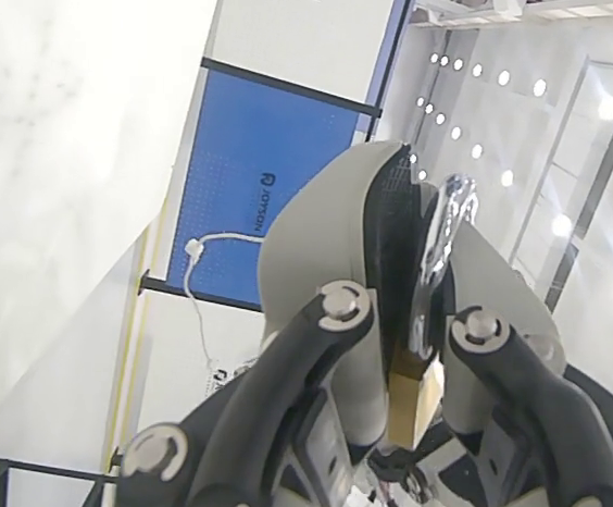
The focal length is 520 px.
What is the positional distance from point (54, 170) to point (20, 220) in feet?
0.136

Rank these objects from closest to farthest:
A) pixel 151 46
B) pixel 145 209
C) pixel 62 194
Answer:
pixel 62 194, pixel 151 46, pixel 145 209

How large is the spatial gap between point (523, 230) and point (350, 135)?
294.34 inches

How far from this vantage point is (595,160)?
8001 mm

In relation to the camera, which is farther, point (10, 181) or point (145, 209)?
point (145, 209)

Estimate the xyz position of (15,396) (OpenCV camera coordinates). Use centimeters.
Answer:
(-112.3, 55.3, 234.3)

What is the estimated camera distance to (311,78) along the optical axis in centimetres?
305.7

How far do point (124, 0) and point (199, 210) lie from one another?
316.8 cm

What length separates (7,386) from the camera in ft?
1.459

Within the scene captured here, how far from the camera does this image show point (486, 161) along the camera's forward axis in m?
10.758

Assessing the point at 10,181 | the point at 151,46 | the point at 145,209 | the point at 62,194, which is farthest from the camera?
the point at 145,209

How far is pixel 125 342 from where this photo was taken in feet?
12.966

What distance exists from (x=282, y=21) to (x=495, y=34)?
9.619 meters

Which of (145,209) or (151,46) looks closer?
(151,46)

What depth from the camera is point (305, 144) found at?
10.662 feet

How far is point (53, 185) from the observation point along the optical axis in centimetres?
38.9

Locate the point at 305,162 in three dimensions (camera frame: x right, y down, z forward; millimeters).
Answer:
(-4, -568, 3301)

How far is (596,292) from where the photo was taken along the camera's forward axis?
8.072m

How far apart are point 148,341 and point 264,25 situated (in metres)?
2.435

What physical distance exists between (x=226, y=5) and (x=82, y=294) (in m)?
2.786

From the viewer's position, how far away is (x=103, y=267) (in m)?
0.593

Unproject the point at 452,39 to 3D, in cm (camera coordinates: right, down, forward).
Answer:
(340.6, -510.1, 1163.6)
